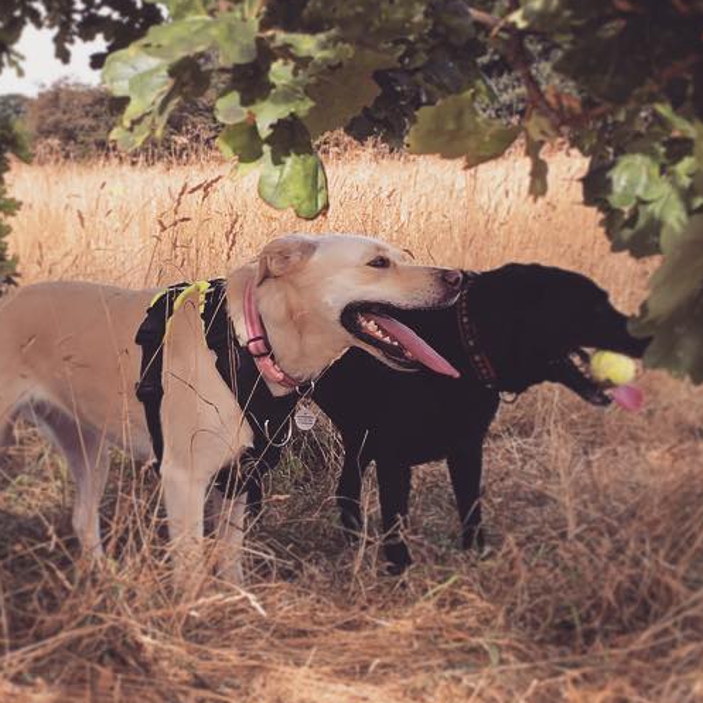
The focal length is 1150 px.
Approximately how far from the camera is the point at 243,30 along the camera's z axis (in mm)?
2282

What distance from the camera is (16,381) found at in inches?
151

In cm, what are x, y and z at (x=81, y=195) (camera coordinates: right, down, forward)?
(-180, -103, 751)

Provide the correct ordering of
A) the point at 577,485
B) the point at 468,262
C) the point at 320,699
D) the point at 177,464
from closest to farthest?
the point at 320,699, the point at 177,464, the point at 577,485, the point at 468,262

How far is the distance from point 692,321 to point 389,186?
5459 millimetres

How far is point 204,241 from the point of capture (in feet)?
20.9

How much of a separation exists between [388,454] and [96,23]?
5.55 ft

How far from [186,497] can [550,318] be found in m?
1.30

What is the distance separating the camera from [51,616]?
2.84 meters

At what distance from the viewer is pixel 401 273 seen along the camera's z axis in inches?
145

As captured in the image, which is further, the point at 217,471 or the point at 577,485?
the point at 577,485

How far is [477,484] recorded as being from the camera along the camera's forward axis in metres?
4.02

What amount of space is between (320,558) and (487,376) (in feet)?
2.79

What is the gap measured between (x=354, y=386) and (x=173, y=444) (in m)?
0.77

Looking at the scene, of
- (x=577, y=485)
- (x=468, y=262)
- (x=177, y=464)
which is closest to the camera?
(x=177, y=464)

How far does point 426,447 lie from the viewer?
394 centimetres

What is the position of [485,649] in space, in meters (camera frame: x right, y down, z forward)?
(0.36, 0.82, 3.18)

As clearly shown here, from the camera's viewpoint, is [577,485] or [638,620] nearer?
[638,620]

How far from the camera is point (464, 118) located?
113 inches

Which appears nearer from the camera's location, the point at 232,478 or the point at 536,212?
the point at 232,478

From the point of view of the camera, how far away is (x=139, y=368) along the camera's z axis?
3.73m

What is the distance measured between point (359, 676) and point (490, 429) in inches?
99.3

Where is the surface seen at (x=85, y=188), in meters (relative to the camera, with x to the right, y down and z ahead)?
(-1.85, -1.13, 7.84)
